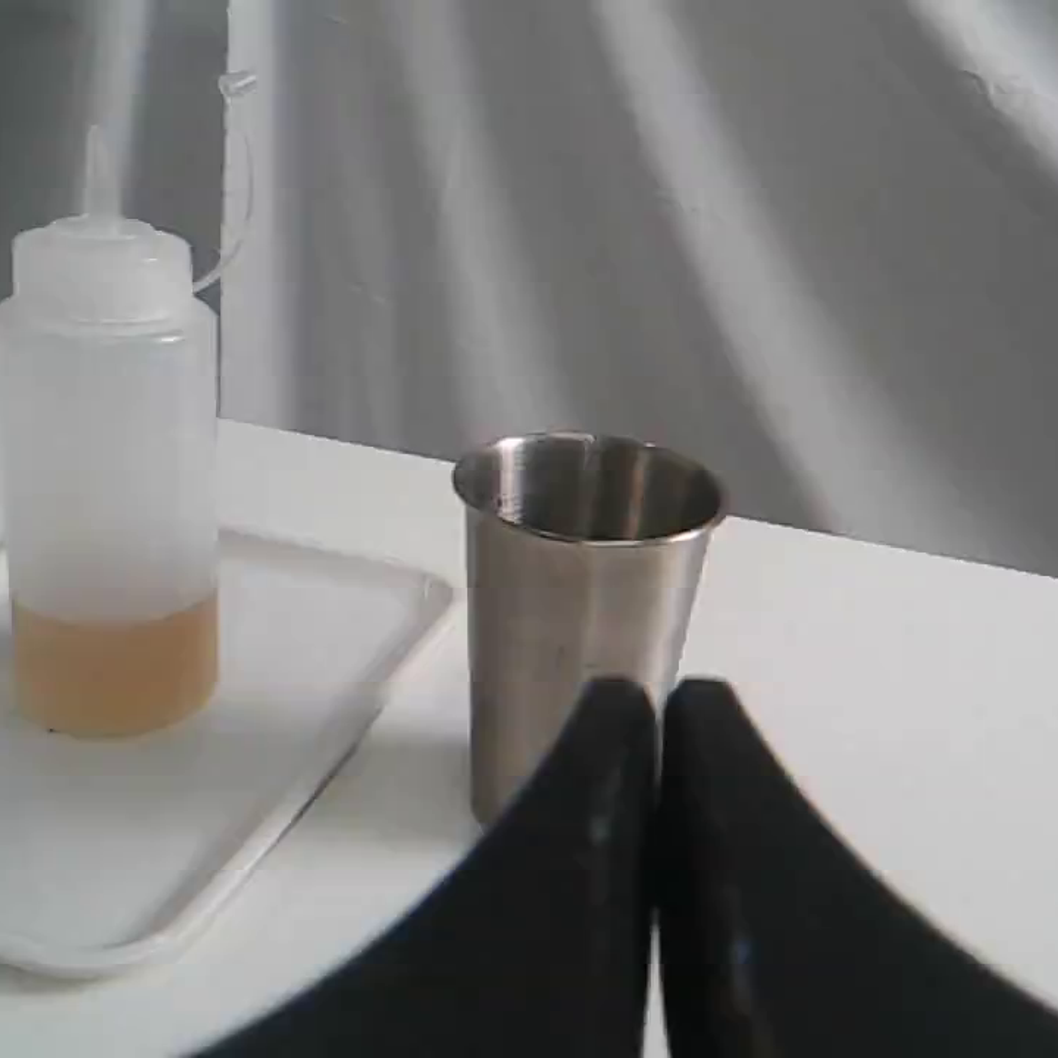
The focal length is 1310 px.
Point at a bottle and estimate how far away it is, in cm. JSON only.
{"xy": [105, 332], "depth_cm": 42.6}
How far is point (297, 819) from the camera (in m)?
0.46
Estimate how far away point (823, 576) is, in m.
0.71
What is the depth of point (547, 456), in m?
0.48
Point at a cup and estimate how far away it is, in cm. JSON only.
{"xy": [594, 509], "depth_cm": 49.1}
